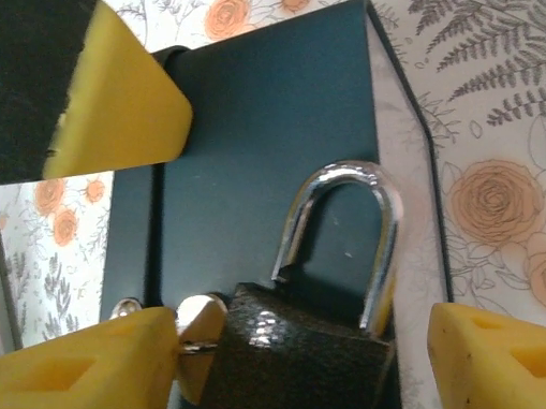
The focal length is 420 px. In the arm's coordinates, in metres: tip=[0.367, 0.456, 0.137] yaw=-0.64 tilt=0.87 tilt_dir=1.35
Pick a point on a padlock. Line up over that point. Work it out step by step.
Padlock: pixel (289, 364)
Spot straight below the gripper: (303, 324)
Gap right in the image ≈ 0.003 m
Gap up in the image ≈ -0.007 m
Image right, in the arm's axes = (cos(yaw), sin(yaw)) = (cos(-0.64), sin(-0.64)) = (0.802, -0.597)
Image up, in the arm's axes = (-sin(yaw), cos(yaw)) = (0.597, 0.802)
Move = gap right × image right + gap up × image up = 0.003 × (0.802, -0.597) + (-0.007) × (0.597, 0.802) = (-0.002, -0.007) m
Goal = tip + move = (0.367, 0.456) + (-0.002, -0.007) = (0.365, 0.449) m
Length of the move = √((-0.002)² + (-0.007)²) = 0.007 m
Lined up before the move (within 0.02 m)? 0.007 < 0.02, so yes
